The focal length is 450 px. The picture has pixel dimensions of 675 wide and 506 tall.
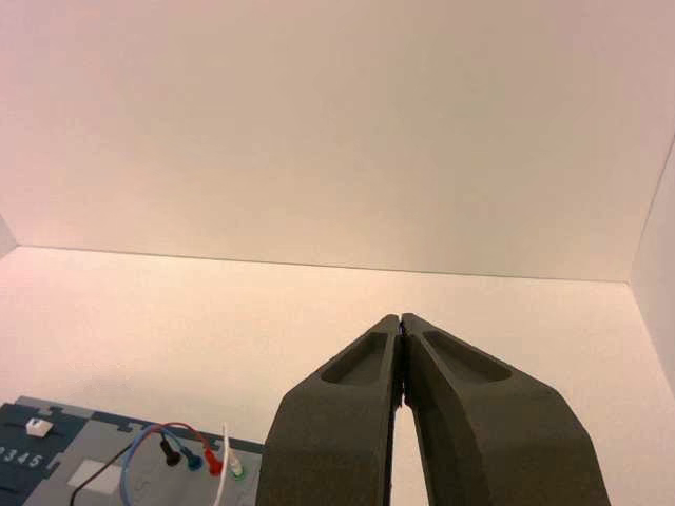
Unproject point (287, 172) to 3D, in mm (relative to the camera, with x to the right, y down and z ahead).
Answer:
(-73, -121, 683)

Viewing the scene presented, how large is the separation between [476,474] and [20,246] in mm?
1071

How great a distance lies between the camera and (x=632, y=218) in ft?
1.96

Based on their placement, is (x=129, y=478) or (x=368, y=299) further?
(x=368, y=299)

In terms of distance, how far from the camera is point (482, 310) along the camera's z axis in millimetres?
650

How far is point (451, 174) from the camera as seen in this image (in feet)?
2.04

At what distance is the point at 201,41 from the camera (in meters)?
0.60

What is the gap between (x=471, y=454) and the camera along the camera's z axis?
0.07m

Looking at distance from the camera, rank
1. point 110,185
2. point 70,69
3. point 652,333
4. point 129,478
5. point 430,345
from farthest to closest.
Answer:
1. point 110,185
2. point 70,69
3. point 652,333
4. point 129,478
5. point 430,345

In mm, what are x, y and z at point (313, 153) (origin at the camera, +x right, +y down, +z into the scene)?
(-32, -144, 654)

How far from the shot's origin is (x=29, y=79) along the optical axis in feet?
2.27

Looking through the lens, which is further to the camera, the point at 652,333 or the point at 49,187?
the point at 49,187

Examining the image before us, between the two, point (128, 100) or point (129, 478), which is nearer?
point (129, 478)

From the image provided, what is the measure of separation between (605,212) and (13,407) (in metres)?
0.77

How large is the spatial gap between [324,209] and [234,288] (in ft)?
0.66

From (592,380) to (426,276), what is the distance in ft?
0.93

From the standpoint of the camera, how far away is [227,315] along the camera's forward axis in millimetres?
702

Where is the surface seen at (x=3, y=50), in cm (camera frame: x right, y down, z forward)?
(-47.3, -29.0, 67.5)

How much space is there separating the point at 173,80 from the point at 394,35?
314mm

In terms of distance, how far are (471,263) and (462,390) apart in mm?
650

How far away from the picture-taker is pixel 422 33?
52.5cm

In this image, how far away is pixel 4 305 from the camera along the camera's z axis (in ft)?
2.58

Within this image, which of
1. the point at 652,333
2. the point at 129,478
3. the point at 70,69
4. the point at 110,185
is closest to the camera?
the point at 129,478
